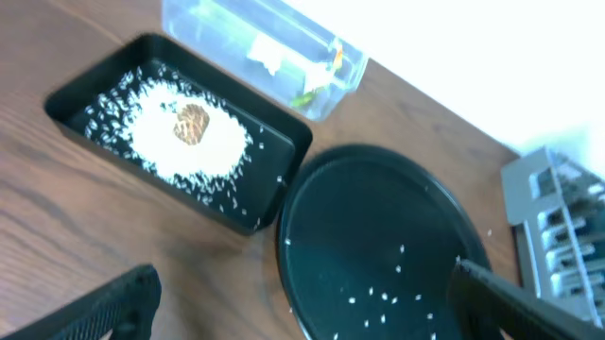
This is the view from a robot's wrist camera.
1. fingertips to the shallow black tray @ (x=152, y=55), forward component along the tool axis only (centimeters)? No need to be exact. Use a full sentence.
The fingertips would come level with the shallow black tray @ (x=152, y=55) after a forward move of 39cm.
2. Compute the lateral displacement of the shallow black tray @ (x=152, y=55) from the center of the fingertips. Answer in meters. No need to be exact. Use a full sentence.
Measured sideways from the fingers, the position of the shallow black tray @ (x=152, y=55) is 0.22m left.
